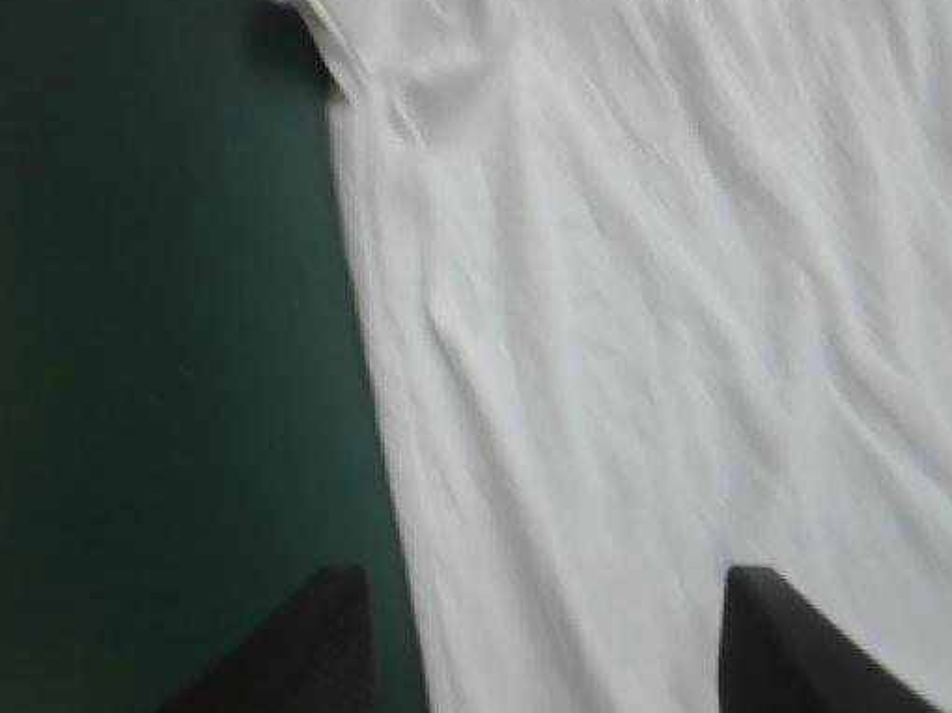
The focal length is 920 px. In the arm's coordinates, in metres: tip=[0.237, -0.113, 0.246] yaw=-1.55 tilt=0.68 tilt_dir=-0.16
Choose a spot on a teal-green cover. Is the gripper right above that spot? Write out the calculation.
Teal-green cover: at (144, 323)
Spot straight below the gripper: (476, 658)
Error right in the image ≈ -0.106 m
Error up in the image ≈ 0.107 m
Image right, in the arm's axes = (cos(yaw), sin(yaw)) = (cos(-1.55), sin(-1.55)) = (0.021, -1.000)
Image up, in the arm's axes = (-sin(yaw), cos(yaw)) = (1.000, 0.021)
Move = error right * image right + error up * image up = -0.106 * (0.021, -1.000) + 0.107 * (1.000, 0.021) = (0.105, 0.108) m
Target = tip + move = (0.237, -0.113) + (0.105, 0.108) = (0.342, -0.005) m
Length of the move = sqrt(0.105^2 + 0.108^2) = 0.151 m
Lined up (within 0.02 m)? 0.151 >= 0.02, so no
